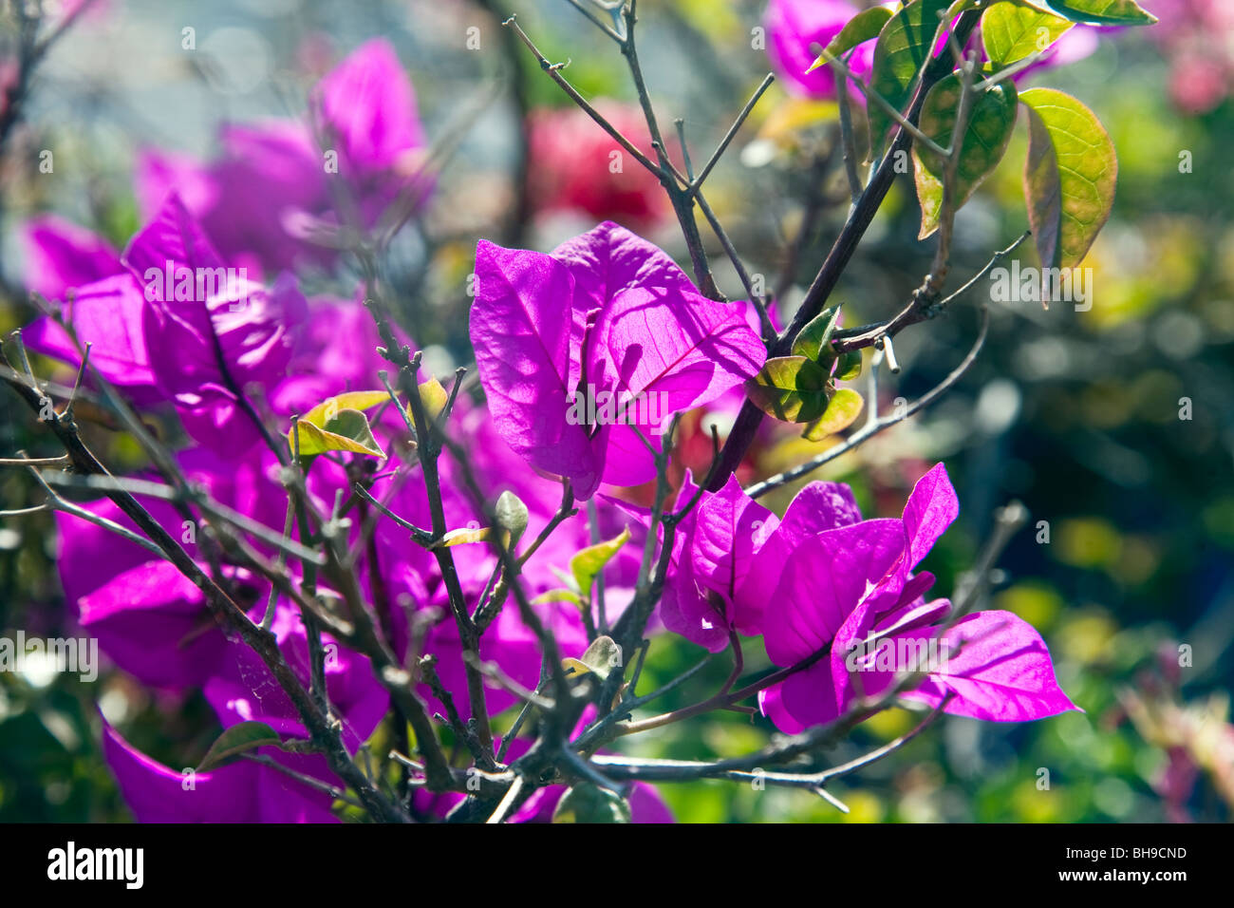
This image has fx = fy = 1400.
How wide does the hand have to open to take the purple flower seen at 895,624?
A) 1.5 in
B) 2.1 in
-> B
Looking at the picture, what's the actual width of the red flower in background seen at 593,165?
A) 5.4 in
B) 2.7 in
C) 1.3 in
D) 0.7 in
-> B
Farther one, the red flower in background seen at 593,165 or the purple flower seen at 895,624?
A) the red flower in background
B) the purple flower
-> A
